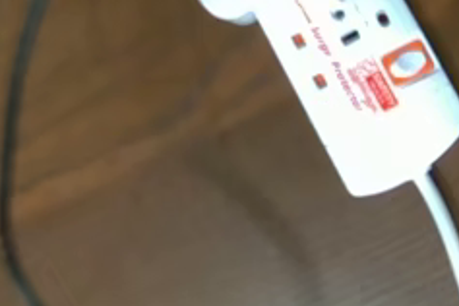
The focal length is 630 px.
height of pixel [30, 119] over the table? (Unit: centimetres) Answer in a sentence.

Pixel [30, 119] is 0.0cm above the table.

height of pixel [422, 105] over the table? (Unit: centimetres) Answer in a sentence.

Measured up from the table, pixel [422, 105] is at 2.5cm.

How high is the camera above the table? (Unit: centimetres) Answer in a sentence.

The camera is 32.5cm above the table.

